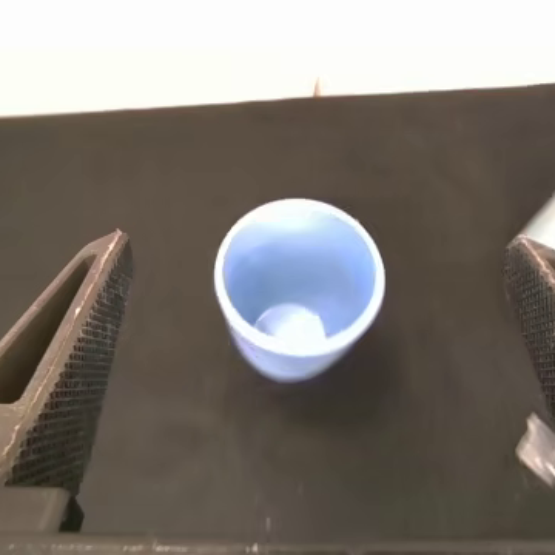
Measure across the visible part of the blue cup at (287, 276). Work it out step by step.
Real size: about 7.8 cm
Opposite edges: (235, 224), (353, 343)
Apparent size = sqrt((353 - 235)^2 + (343 - 224)^2) = 168 px
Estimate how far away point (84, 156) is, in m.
0.39
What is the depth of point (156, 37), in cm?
36.1
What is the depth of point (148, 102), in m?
0.41
